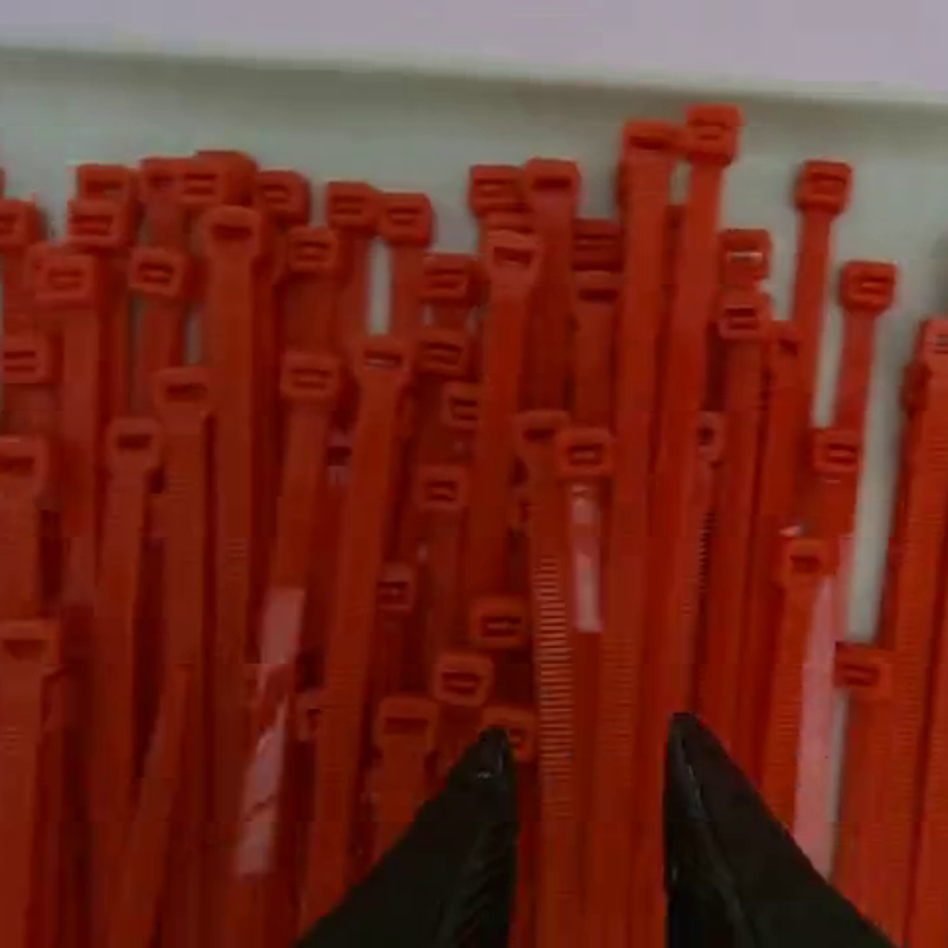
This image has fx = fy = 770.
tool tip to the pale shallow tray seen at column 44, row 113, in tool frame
9.4 cm to the left, 7.2 cm up, 7.6 cm forward
